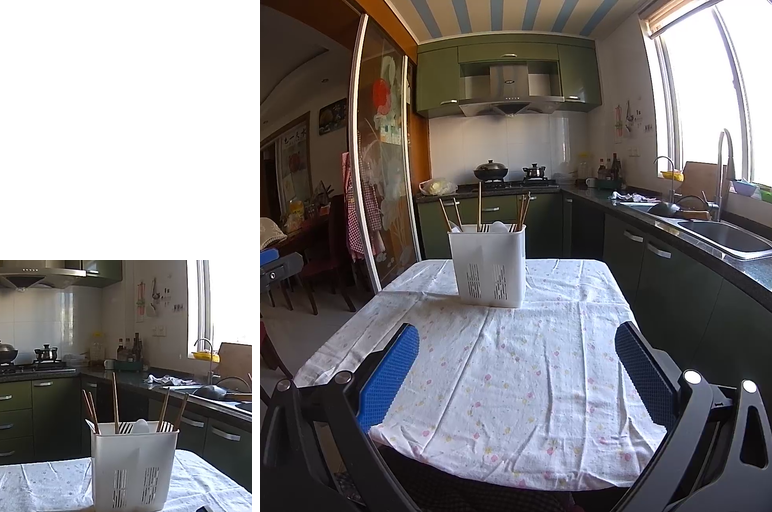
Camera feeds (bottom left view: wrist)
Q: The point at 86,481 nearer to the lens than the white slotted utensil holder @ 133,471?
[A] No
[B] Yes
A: A
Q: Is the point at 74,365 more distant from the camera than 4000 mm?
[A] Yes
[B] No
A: B
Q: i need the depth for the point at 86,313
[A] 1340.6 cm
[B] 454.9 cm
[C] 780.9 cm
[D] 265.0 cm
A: D
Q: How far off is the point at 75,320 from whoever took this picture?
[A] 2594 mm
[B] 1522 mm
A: A
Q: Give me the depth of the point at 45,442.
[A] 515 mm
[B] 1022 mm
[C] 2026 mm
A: C
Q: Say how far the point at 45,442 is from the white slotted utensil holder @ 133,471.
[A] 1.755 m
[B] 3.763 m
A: A
